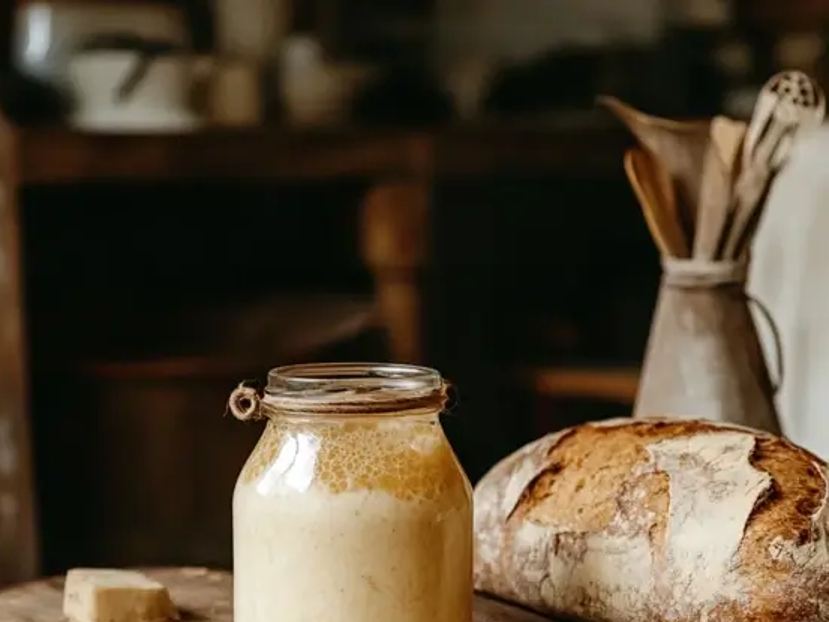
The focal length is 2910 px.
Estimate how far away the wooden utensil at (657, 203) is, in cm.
158.3
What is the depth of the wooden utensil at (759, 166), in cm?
155.8
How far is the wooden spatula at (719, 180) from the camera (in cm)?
155.8
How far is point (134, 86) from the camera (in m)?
2.613
